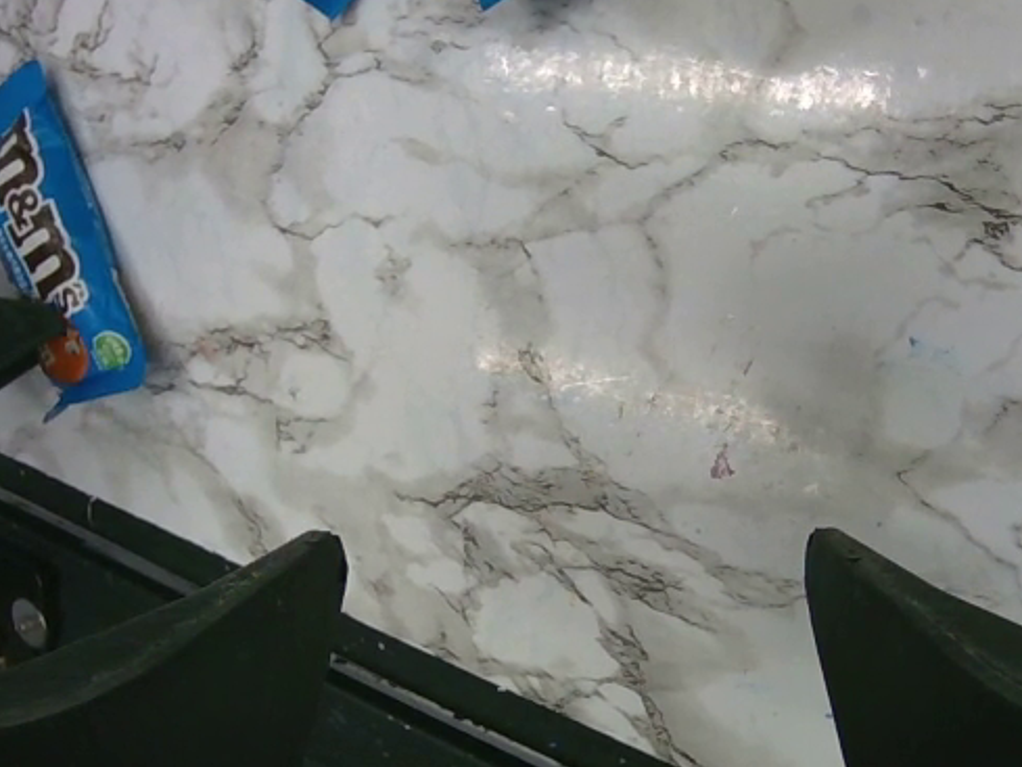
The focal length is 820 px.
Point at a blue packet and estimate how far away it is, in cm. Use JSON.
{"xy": [28, 176], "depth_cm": 32.6}
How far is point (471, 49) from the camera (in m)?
0.247
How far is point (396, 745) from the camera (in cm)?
33.9
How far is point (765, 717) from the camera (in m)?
0.257
